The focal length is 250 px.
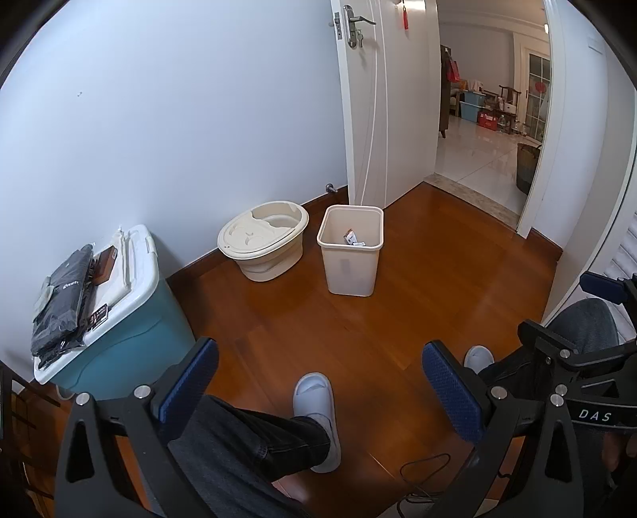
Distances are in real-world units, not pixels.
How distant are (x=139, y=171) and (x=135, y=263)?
0.356 meters

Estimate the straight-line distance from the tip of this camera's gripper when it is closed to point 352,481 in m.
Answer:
0.585

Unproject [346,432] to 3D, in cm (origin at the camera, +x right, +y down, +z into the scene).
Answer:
(8.2, 42.7, 54.6)

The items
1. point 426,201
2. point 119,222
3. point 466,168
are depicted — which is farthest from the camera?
point 466,168

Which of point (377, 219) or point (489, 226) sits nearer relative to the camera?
point (377, 219)

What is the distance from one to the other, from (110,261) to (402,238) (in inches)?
46.30

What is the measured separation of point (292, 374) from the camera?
696 millimetres

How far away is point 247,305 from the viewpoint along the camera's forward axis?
0.913 m

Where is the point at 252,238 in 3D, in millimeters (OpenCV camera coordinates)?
(-234, -117, 889)

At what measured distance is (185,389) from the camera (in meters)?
0.079

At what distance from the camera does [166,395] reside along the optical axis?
0.070m

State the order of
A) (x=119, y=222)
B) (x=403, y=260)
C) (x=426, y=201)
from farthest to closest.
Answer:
(x=426, y=201)
(x=403, y=260)
(x=119, y=222)

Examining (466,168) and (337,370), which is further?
(466,168)

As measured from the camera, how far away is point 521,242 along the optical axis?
101.7 cm

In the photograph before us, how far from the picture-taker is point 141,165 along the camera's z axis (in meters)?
0.649

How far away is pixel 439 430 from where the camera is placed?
1.647ft

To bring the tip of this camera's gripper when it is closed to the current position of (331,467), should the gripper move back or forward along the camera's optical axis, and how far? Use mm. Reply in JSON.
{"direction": "forward", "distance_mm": 333}

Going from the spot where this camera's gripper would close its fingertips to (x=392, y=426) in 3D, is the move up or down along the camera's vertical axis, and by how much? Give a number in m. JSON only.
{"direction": "down", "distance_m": 0.382}

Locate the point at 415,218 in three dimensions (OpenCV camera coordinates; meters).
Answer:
(0.533, -0.276, 1.231)

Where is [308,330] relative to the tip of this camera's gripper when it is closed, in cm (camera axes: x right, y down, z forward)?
(-2.3, 16.6, 67.8)

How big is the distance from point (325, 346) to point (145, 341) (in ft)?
1.816

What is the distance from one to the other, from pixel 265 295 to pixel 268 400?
1.370ft

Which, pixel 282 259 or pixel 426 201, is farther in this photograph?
pixel 426 201

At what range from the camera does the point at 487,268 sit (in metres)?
0.915

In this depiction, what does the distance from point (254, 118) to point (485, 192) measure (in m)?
1.609

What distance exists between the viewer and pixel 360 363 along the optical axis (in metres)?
0.698

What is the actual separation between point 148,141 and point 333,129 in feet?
2.908
